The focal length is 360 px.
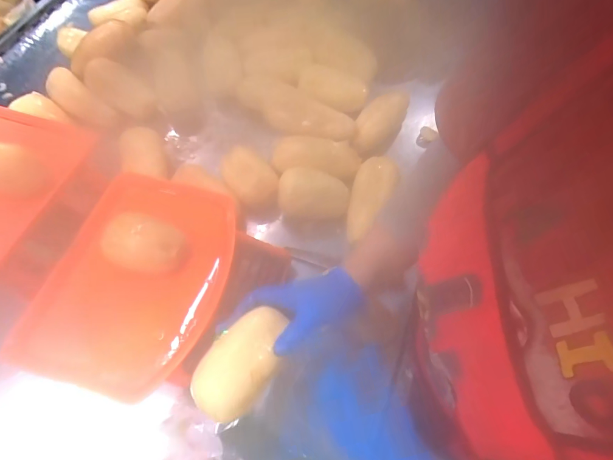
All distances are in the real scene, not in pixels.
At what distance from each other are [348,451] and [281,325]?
205mm

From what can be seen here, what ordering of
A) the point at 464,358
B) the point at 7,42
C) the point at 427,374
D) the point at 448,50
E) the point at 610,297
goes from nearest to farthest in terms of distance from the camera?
the point at 610,297 < the point at 464,358 < the point at 427,374 < the point at 7,42 < the point at 448,50

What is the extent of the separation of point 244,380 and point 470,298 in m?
0.242

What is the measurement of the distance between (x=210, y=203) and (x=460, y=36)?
3.486ft

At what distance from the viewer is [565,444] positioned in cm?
19.8

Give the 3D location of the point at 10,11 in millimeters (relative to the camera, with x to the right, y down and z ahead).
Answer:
(-1008, -742, 1229)

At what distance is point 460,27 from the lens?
3.705 feet

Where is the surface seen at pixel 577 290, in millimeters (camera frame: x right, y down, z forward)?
(156, 35, 203)

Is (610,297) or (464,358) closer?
(610,297)

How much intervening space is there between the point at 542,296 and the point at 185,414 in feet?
1.401

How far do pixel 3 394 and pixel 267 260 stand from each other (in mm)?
406

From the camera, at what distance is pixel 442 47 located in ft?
3.775

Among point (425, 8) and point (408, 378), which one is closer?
point (408, 378)

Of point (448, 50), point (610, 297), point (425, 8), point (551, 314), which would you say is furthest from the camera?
point (448, 50)

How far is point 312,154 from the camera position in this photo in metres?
0.638

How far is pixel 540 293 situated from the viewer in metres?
0.219

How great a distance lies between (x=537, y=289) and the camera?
220 millimetres

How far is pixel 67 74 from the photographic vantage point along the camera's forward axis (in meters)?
0.686

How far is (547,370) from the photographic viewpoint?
20.9 cm

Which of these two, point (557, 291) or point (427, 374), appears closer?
point (557, 291)

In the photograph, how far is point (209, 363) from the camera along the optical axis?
38.3 centimetres

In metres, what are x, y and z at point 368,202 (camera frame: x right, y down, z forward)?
(0.102, -0.046, 0.591)

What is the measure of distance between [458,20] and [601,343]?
3.975 feet
